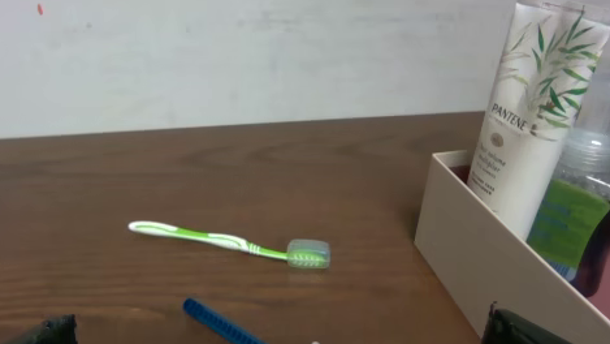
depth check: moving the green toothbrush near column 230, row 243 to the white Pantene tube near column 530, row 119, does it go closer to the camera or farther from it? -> closer
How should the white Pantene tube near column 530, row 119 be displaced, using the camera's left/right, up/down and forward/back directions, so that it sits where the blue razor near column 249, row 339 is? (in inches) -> 6.6 left; 5.7 down; 1.5 forward
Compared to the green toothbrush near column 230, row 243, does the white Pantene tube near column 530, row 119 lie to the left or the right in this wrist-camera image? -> right
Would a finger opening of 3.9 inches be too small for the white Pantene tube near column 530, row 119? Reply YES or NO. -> NO
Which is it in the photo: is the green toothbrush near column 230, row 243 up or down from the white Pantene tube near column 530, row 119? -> down
